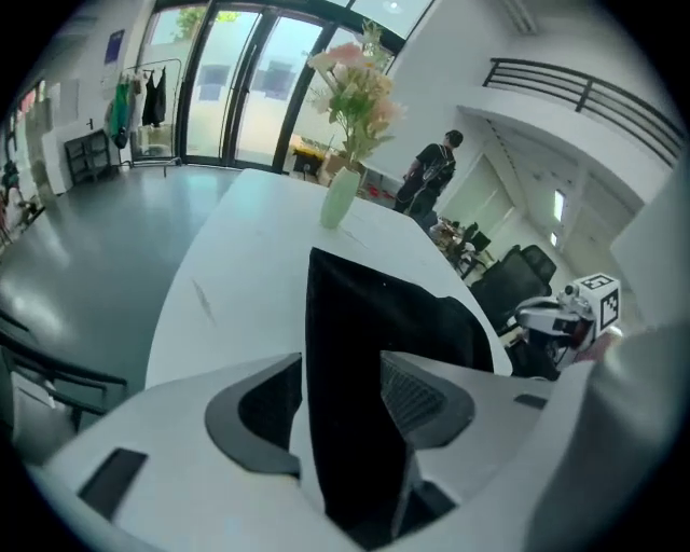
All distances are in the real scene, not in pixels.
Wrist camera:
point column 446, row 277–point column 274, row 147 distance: 111.0 inches.
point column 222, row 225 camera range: 9.0 inches.
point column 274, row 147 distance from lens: 78.3 inches.
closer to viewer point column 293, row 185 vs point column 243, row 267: Point column 243, row 267.
